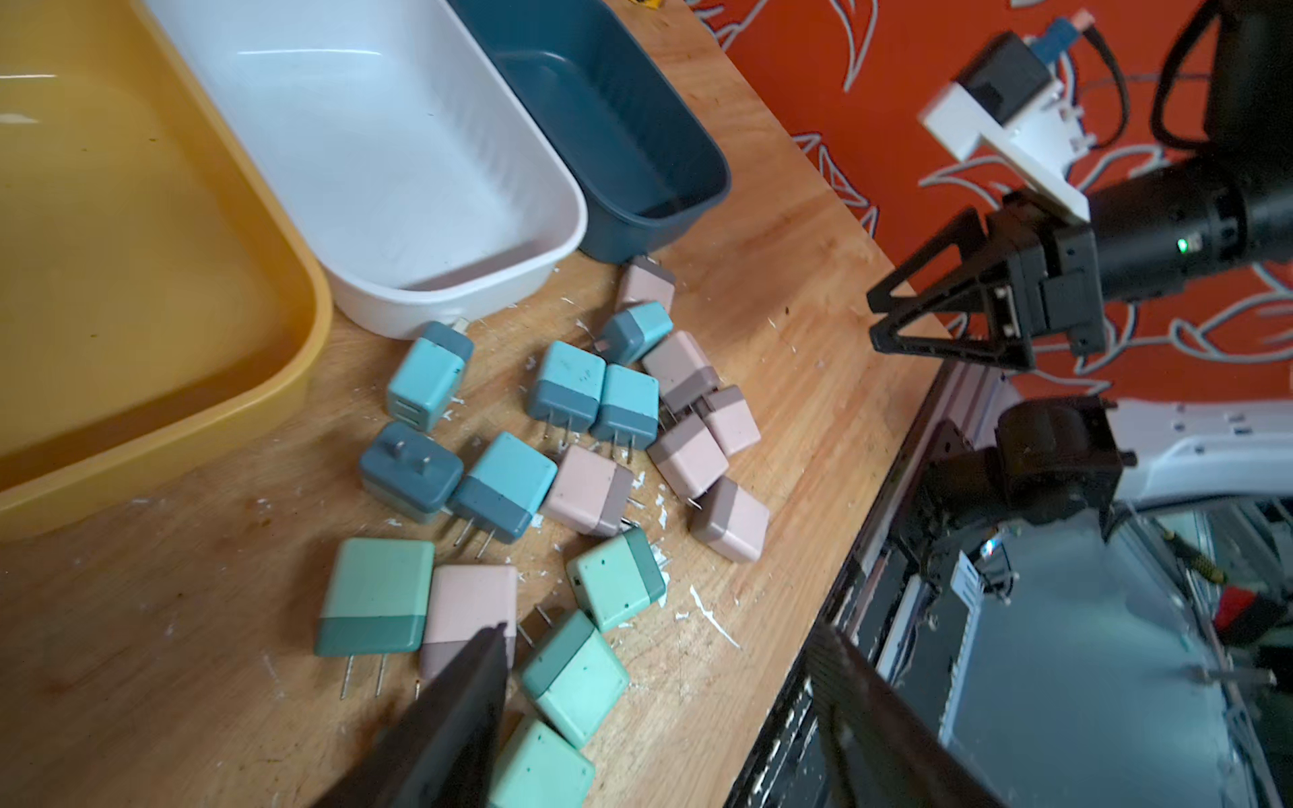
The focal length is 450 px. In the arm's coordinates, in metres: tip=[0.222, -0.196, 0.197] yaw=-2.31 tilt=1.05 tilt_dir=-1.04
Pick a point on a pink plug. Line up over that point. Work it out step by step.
Pink plug: at (469, 600)
Where the gripper would land: (496, 657)
Offset right in the image: about -0.021 m
Offset up in the image: about 0.021 m
Image right, in the arm's axes = (cos(yaw), sin(yaw)) = (cos(-2.31), sin(-2.31)) = (-0.674, -0.739)
Image up, in the arm's axes = (-sin(yaw), cos(yaw)) = (0.739, -0.674)
Move = offset right * image right + offset up * image up = -0.021 * (-0.674, -0.739) + 0.021 * (0.739, -0.674) = (0.030, 0.001) m
Target = tip + move = (0.222, -0.196) + (0.030, 0.001) = (0.252, -0.195) m
Length of the move = sqrt(0.030^2 + 0.001^2) = 0.030 m
Lined up before the move (within 0.02 m)? 0.030 >= 0.02, so no
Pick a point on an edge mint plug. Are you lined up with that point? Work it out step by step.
Edge mint plug: at (375, 595)
Where the gripper would land: (496, 657)
Offset right in the image: about -0.061 m
Offset up in the image: about 0.022 m
Image right, in the arm's axes = (cos(yaw), sin(yaw)) = (cos(-2.31), sin(-2.31)) = (-0.674, -0.739)
Image up, in the arm's axes = (-sin(yaw), cos(yaw)) = (0.739, -0.674)
Move = offset right * image right + offset up * image up = -0.061 * (-0.674, -0.739) + 0.022 * (0.739, -0.674) = (0.057, 0.030) m
Target = tip + move = (0.222, -0.196) + (0.057, 0.030) = (0.279, -0.166) m
Length of the move = sqrt(0.057^2 + 0.030^2) = 0.064 m
Lined up (within 0.02 m)? 0.064 >= 0.02, so no
